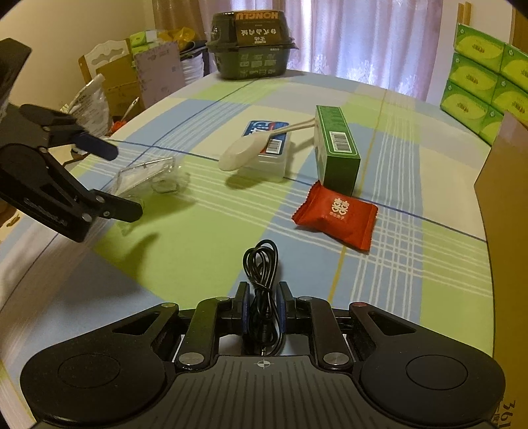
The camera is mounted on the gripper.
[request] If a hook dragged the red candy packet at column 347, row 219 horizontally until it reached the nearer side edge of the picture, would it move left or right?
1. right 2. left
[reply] 1
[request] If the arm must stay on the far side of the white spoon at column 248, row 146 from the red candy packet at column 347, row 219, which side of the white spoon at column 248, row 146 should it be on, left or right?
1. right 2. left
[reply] 2
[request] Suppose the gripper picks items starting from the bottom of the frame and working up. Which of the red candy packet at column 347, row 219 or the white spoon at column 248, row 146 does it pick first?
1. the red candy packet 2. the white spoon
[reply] 1
